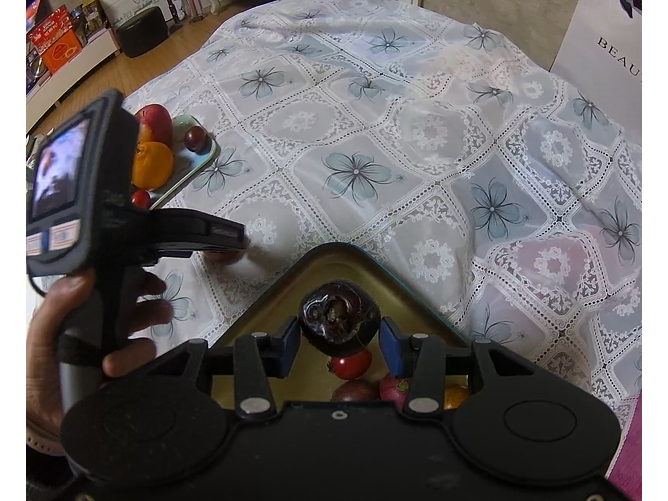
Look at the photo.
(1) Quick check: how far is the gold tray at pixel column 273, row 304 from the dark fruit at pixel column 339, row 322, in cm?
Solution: 14.5
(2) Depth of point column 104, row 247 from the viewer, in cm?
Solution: 10.3
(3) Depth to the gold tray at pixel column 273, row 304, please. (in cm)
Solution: 26.1
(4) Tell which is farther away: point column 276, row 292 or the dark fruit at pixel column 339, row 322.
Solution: point column 276, row 292
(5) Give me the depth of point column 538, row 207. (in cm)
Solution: 29.1
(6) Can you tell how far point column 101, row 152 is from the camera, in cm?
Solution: 9.5
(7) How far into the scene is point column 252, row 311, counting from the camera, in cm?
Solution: 24.4
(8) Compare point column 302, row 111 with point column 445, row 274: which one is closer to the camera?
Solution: point column 445, row 274
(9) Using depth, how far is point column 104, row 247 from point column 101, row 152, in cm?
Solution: 4.6
